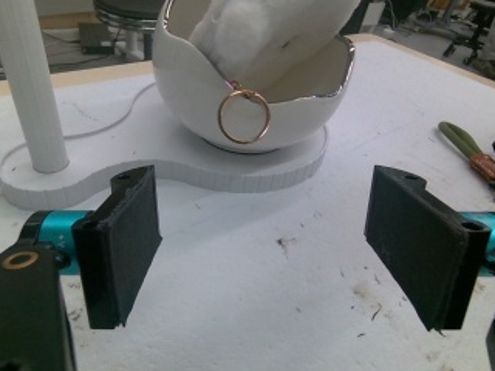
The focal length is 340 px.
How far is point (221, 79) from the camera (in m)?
0.18
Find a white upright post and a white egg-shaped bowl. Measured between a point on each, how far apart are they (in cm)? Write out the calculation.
White upright post: pixel (25, 85), depth ≈ 17.2 cm
White egg-shaped bowl: pixel (192, 85), depth ≈ 19.7 cm
Offset across the image ≈ 8.4 cm
Depth offset = 19.7 - 17.2 = 2.5 cm
Distance = √(offset across the image² + depth offset²) = √(8.4² + 2.5²) = 8.8 cm
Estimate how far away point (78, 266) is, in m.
0.08
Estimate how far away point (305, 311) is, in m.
0.17
